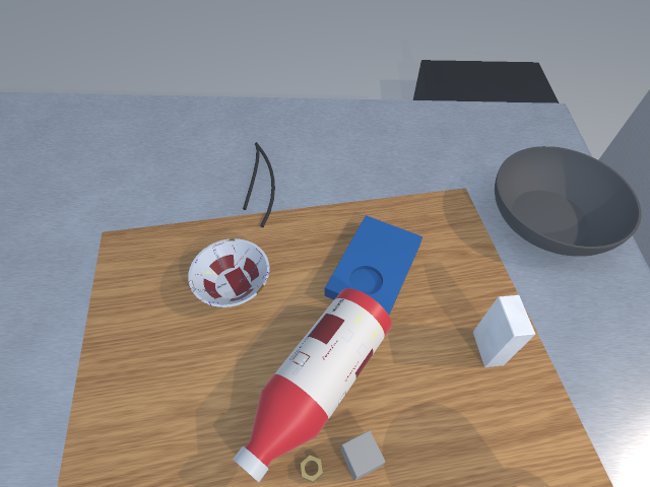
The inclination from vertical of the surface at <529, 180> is 51 degrees.
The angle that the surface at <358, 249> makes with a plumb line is 90 degrees.
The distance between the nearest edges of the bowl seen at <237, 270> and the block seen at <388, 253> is 6.6 cm.
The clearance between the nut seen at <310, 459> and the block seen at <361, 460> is 2.2 cm.
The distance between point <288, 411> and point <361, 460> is 8.0 cm.
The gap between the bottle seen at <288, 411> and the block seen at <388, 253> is 0.7 cm.
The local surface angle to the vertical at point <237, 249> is 40 degrees.
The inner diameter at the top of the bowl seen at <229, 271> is 8.8 cm.
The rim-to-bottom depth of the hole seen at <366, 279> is 0.7 cm.
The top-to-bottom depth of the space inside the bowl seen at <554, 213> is 5.0 cm.
